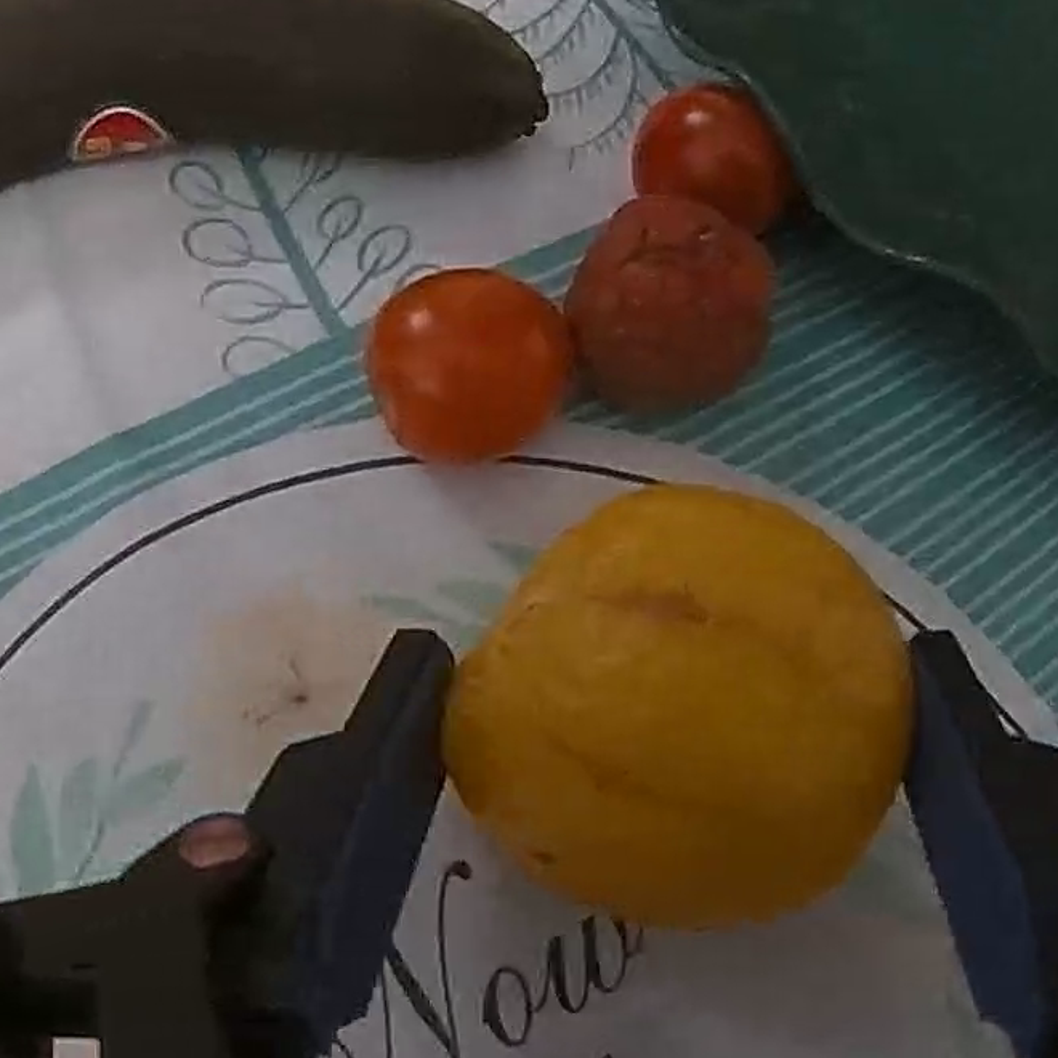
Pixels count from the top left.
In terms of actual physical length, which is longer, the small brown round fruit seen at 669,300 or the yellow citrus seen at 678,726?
The yellow citrus
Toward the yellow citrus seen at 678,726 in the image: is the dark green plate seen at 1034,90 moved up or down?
Down
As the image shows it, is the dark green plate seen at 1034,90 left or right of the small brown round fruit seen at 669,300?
Right
